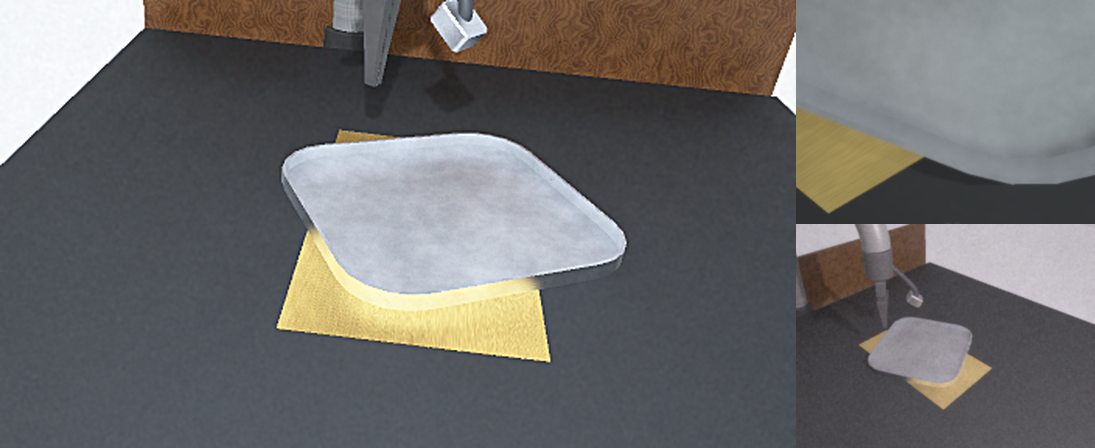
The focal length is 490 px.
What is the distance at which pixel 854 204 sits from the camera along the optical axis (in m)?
0.241

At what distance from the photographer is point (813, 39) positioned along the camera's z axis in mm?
187

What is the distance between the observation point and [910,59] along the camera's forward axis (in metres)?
0.193

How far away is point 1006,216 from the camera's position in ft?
0.811

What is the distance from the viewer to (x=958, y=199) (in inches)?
9.45

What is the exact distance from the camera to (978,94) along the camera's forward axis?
20.3cm

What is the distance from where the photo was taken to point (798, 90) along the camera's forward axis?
191 millimetres

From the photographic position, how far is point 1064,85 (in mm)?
201
